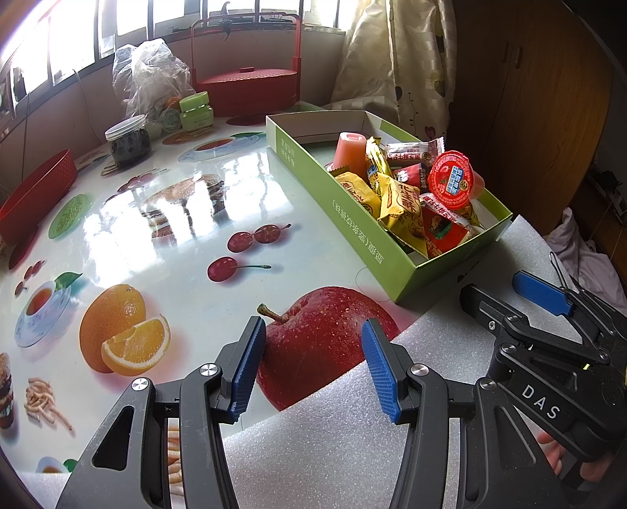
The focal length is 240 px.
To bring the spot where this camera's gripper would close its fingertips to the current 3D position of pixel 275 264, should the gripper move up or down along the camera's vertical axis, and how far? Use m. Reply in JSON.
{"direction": "up", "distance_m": 0.034}

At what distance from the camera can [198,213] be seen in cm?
18.3

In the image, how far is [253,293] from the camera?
0.458 feet

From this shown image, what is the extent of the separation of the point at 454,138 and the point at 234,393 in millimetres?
886

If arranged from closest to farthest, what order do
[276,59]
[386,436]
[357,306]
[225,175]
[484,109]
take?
[386,436], [357,306], [225,175], [276,59], [484,109]

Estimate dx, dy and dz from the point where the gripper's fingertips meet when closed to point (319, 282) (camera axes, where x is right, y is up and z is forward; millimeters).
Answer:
(5, 23, 17)

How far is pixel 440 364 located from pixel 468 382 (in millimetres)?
23

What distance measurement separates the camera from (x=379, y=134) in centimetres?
28.0

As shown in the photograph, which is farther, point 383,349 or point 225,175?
point 225,175

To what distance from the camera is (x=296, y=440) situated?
0.275ft

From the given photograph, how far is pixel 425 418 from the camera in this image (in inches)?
2.03

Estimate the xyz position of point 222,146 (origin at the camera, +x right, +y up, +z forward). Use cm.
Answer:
(-11.6, 15.2, 27.1)

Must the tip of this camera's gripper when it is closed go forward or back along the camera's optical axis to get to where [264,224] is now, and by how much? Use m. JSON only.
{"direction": "forward", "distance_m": 0.047}

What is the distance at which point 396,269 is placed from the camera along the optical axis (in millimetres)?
127

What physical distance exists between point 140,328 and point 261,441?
0.097 meters

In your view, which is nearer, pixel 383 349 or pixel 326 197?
pixel 383 349

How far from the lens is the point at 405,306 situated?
139 mm

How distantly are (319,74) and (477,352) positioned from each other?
792mm

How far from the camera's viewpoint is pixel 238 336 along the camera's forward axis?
0.122 metres

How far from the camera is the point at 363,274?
153mm

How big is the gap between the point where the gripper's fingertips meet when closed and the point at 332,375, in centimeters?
3.1

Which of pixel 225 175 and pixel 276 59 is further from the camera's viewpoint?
pixel 276 59

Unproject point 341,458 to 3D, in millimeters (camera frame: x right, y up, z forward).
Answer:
(13, -85, 78)

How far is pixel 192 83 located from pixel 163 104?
87 millimetres

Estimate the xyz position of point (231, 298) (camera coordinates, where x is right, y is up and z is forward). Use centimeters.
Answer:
(-4.7, -2.1, 13.6)

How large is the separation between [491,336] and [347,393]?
0.106 meters

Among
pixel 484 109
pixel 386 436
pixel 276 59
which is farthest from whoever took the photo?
pixel 484 109
